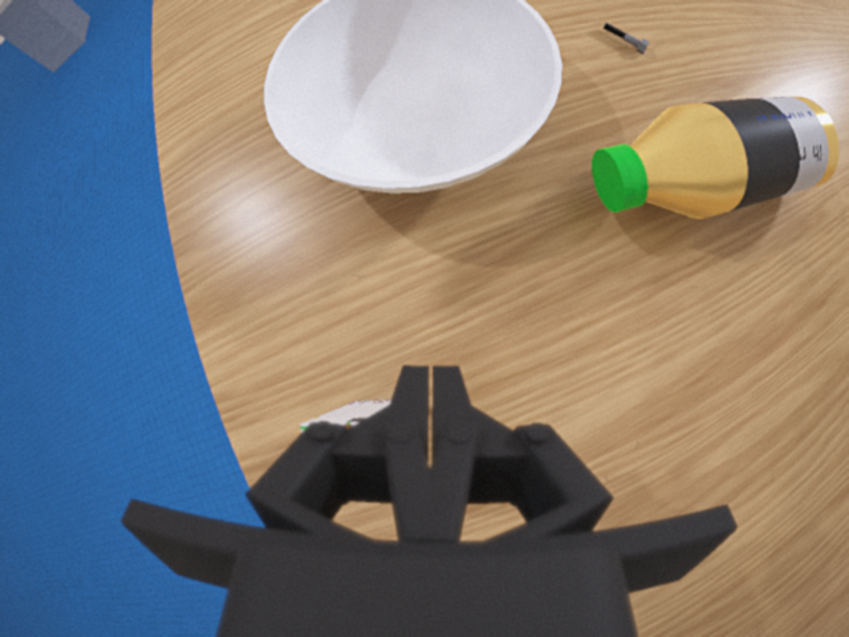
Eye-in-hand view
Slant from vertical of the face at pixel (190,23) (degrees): 90
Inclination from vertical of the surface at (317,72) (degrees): 35
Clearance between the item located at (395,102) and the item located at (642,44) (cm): 7.9
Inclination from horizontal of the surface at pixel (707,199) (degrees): 68
